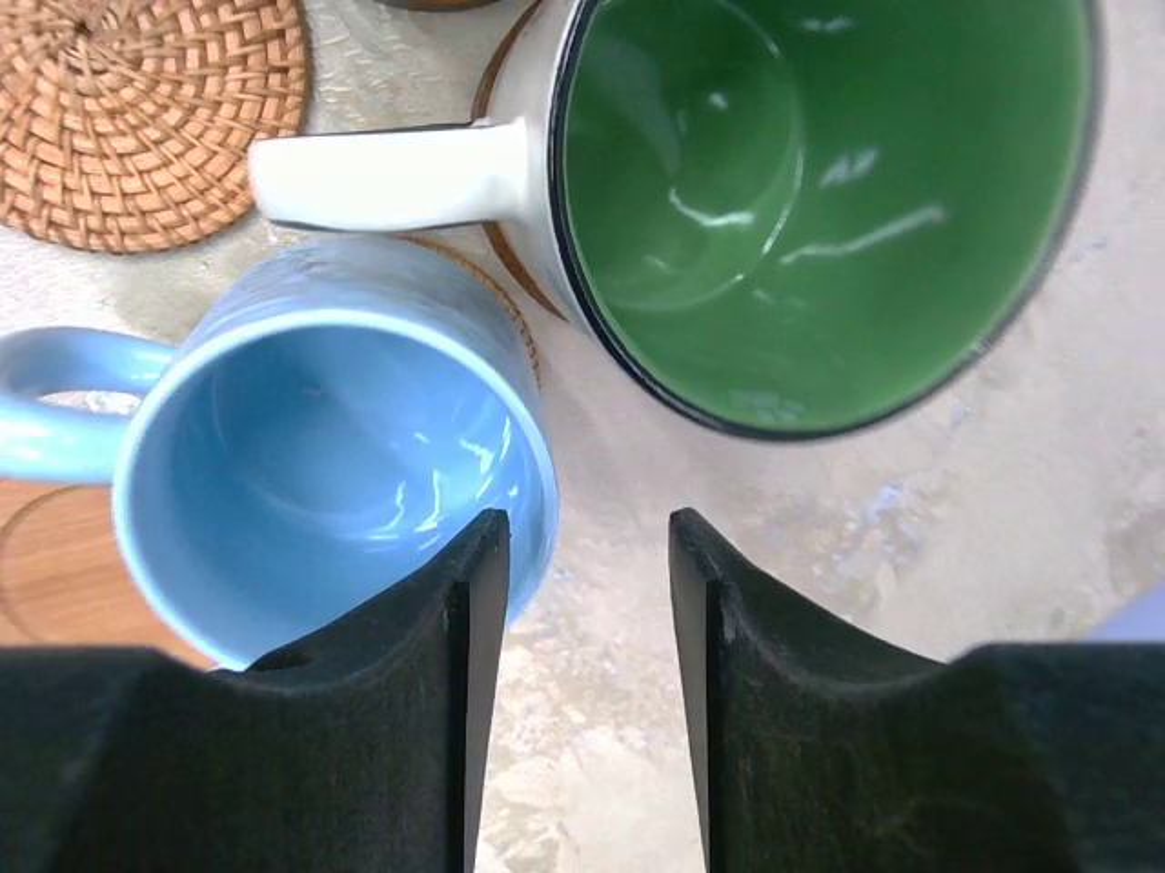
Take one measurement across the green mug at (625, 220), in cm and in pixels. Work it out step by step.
Physical span ≈ 14.4 cm
Opposite edges: (275, 220), (1069, 220)
Span in the image = 1069 − 275 = 794 px
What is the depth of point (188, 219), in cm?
19.9
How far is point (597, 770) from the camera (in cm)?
32.1
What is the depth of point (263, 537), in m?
0.20
